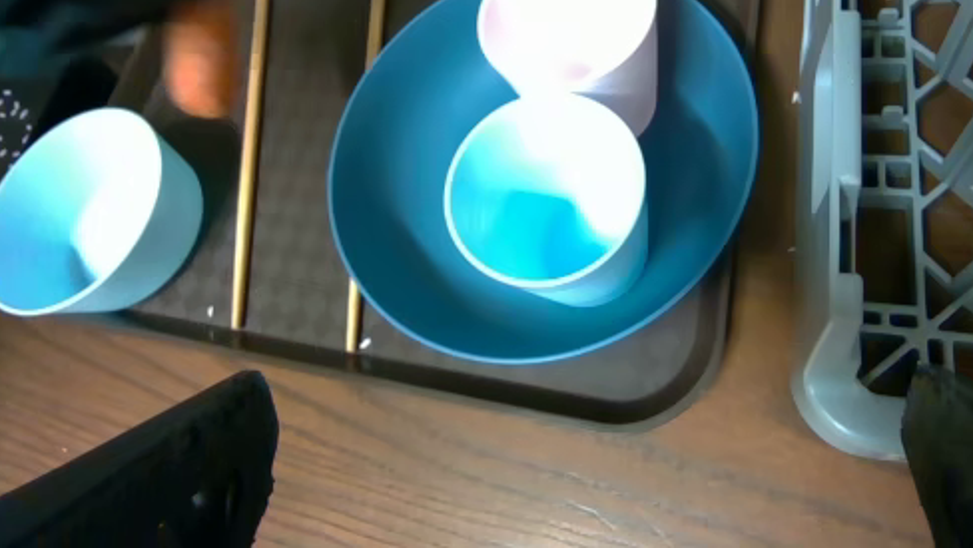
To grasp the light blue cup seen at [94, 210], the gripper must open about 11.5 cm.
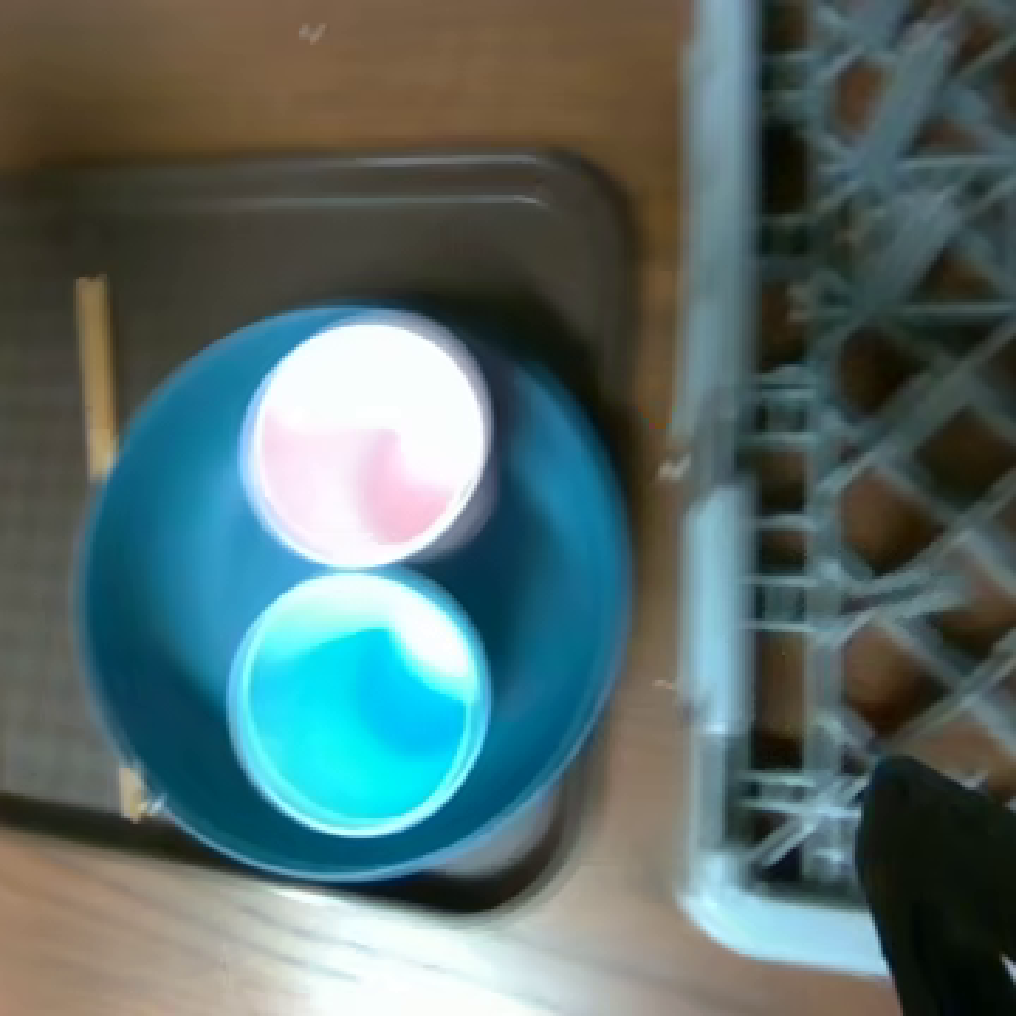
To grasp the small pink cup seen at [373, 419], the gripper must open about 7.9 cm.
